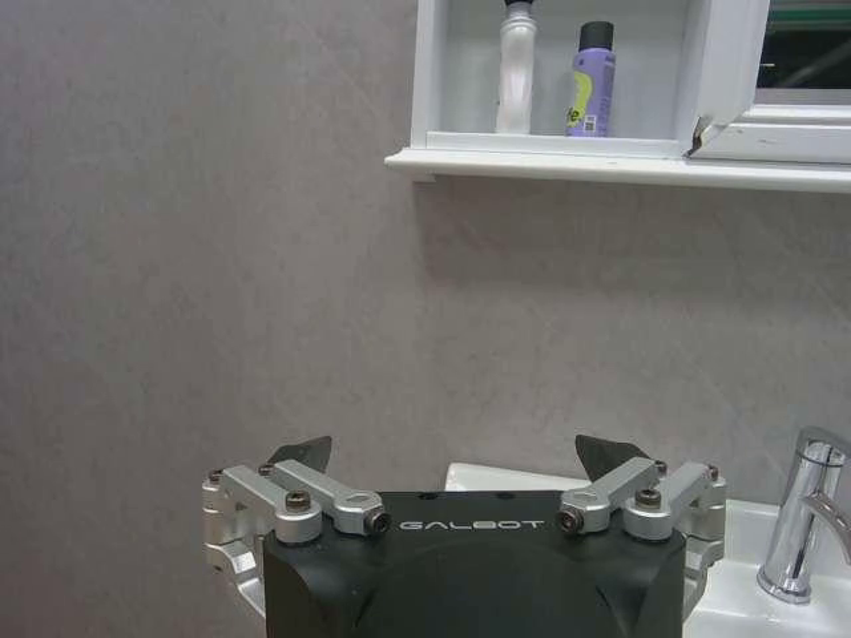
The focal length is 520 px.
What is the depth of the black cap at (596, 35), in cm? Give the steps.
Real size: about 3.4 cm
Endpoints: (580, 35), (613, 35)
Size in pixels = 613 - 580 = 33 px
Distance from the camera = focal length * real size / size in pixels = 520 * 3.4 / 33 = 53.6 cm
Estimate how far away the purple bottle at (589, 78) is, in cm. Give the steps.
Real size: about 4.1 cm
Endpoints: (574, 77), (614, 82)
Size in pixels = sqrt((614 - 574)^2 + (82 - 77)^2) = 40 px
Distance from the camera = focal length * real size / size in pixels = 520 * 4.1 / 40 = 53.3 cm
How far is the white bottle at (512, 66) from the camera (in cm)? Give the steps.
Real size: about 3.4 cm
Endpoints: (501, 66), (533, 67)
Size in pixels = sqrt((533 - 501)^2 + (67 - 66)^2) = 32 px
Distance from the camera = focal length * real size / size in pixels = 520 * 3.4 / 32 = 55.2 cm
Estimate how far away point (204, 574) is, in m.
0.81
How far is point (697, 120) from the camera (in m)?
0.48
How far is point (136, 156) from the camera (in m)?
0.70
